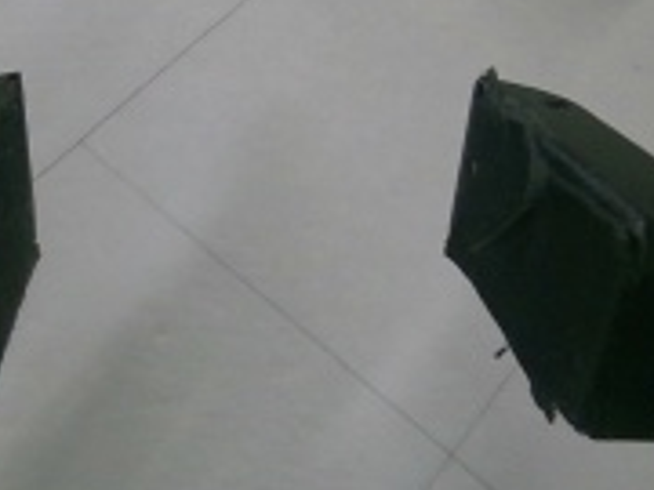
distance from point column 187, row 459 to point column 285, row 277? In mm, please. 39 mm
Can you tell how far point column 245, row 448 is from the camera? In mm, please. 140 mm
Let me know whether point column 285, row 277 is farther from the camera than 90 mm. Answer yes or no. Yes
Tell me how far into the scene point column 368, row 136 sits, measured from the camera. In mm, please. 170 mm
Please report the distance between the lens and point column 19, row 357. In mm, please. 138 mm
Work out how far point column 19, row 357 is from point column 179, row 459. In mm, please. 34 mm
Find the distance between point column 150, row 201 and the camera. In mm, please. 156 mm
